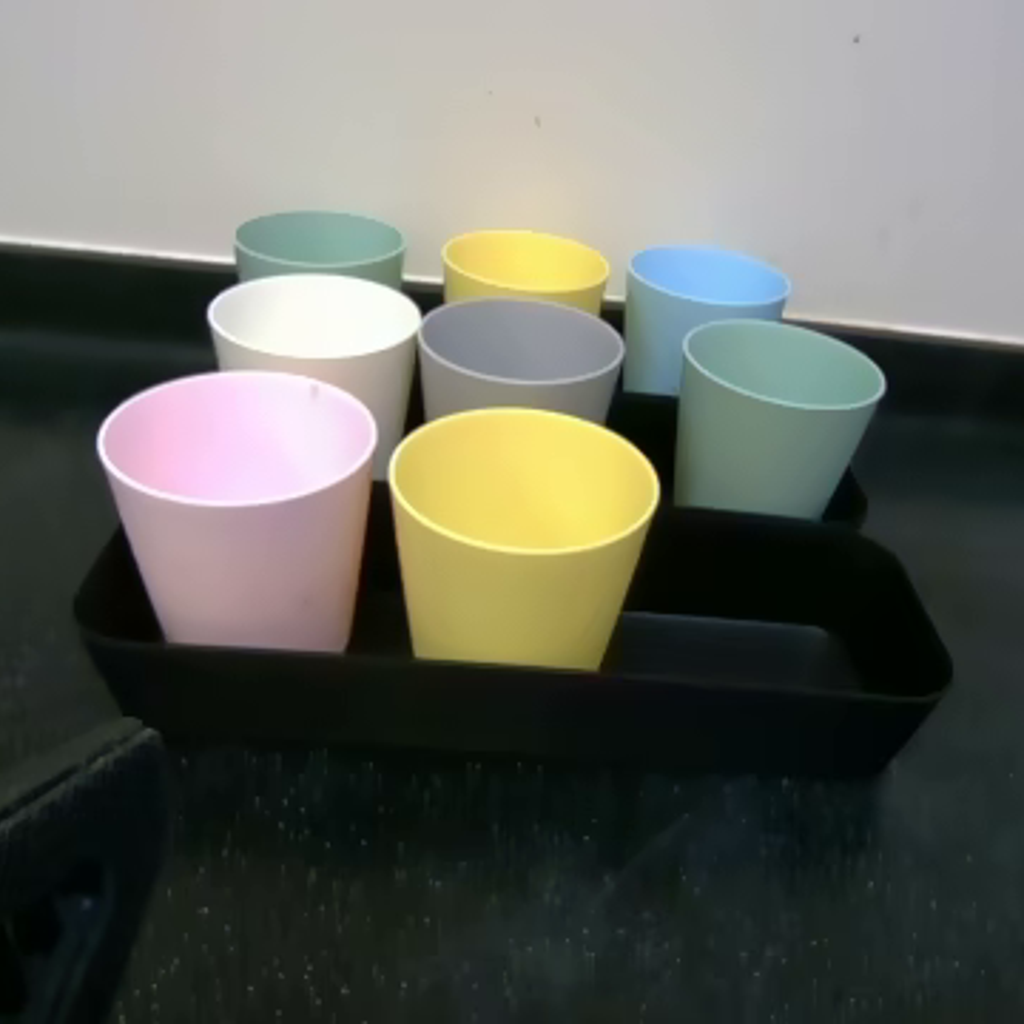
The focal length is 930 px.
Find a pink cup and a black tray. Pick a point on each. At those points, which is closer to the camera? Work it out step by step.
Pink cup: pixel (231, 450), depth ~ 28.4 cm
Black tray: pixel (777, 692), depth ~ 25.4 cm
Compare the depths: 25.4 < 28.4
Answer: black tray
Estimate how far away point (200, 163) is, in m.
0.440
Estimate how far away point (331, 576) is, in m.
0.266
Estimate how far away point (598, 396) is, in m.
0.329
